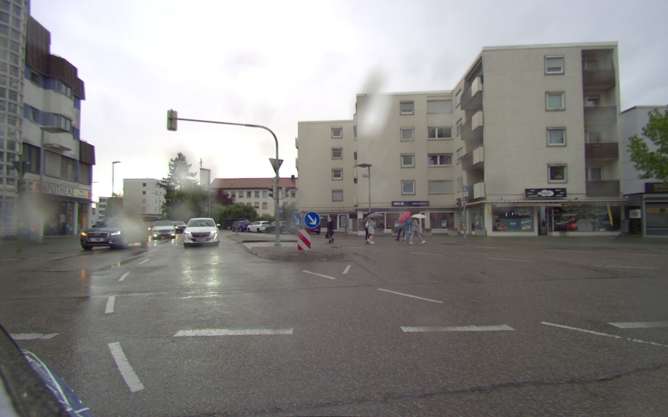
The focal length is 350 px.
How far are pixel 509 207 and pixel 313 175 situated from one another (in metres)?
25.6

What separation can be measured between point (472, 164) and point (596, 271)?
2308 centimetres

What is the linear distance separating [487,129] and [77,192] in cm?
3673

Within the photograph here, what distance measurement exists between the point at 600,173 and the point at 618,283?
1014 inches

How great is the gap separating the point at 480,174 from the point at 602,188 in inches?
347

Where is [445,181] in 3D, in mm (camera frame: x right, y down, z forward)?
(12085, -2621, 35981)

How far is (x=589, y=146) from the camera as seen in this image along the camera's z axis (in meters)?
26.4

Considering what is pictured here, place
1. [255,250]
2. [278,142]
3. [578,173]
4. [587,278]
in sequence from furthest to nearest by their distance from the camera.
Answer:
[578,173]
[278,142]
[255,250]
[587,278]

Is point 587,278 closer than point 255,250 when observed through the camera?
Yes

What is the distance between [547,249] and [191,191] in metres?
62.3

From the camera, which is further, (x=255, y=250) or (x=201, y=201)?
(x=201, y=201)

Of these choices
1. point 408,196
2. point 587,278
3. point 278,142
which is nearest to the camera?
point 587,278

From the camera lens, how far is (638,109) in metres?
24.6

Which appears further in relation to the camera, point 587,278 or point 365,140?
point 365,140

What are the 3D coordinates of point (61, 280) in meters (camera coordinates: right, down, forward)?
(-5.96, 1.59, 7.72)

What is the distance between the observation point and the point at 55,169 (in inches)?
1179

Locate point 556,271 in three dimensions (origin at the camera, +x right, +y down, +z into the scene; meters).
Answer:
(5.74, 1.58, 8.74)

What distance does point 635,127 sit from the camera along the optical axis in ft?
81.5

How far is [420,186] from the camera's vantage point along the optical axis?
3599 centimetres

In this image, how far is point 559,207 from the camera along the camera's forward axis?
31254 millimetres

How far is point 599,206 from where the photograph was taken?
26051 millimetres

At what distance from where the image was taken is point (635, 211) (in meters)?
25.0

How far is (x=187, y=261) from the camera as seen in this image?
34.9 feet
